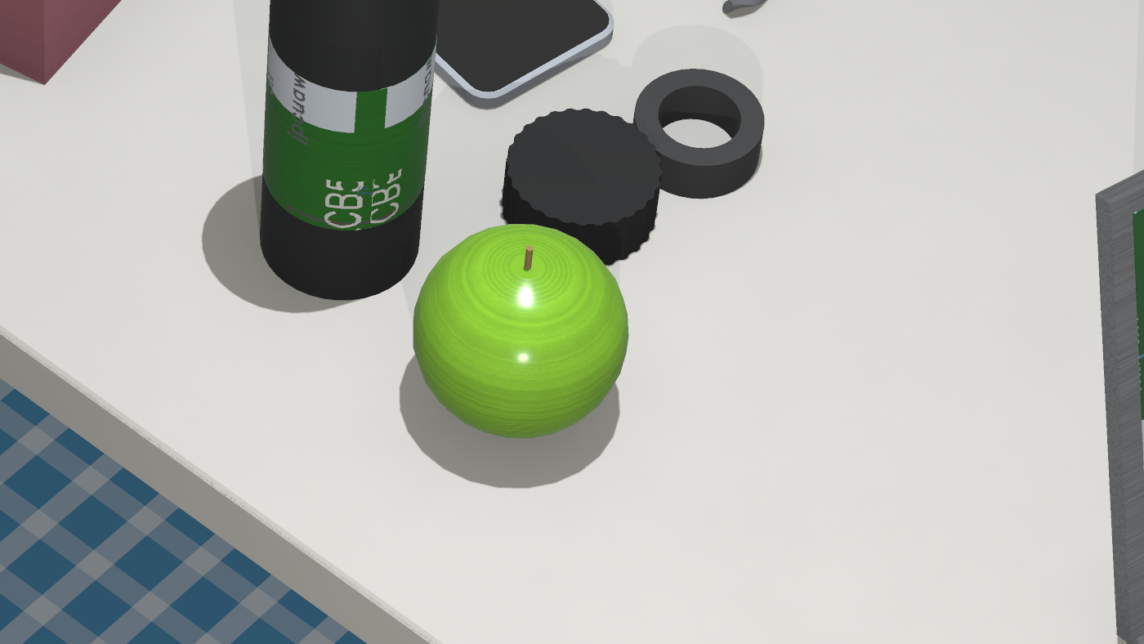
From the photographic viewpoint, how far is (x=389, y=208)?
172.0 centimetres

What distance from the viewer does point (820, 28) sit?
186.1 cm

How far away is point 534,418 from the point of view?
168.0 cm

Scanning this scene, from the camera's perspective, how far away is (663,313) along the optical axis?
5.776ft

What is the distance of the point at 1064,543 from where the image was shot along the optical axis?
5.599 feet

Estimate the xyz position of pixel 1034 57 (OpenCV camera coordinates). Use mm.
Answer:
(182, -104, 1860)

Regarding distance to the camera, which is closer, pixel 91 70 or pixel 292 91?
pixel 292 91

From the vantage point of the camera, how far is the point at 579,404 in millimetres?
1685

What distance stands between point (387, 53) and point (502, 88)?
168 millimetres

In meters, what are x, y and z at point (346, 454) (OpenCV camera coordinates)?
(-0.082, 0.048, 1.706)

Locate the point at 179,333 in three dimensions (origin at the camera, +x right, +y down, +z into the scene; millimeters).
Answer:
(-145, 4, 1736)

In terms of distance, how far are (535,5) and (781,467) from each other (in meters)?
0.236

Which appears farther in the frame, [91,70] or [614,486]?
[91,70]

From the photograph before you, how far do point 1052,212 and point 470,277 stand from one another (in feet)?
0.848

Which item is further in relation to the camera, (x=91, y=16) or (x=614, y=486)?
(x=91, y=16)

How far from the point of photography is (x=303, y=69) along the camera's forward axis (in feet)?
5.455

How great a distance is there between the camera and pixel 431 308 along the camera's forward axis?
1.682 m

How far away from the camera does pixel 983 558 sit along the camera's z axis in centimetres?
169.9

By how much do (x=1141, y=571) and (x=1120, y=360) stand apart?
0.310 ft

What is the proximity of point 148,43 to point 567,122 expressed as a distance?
0.171 meters

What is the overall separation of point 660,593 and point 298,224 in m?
0.193
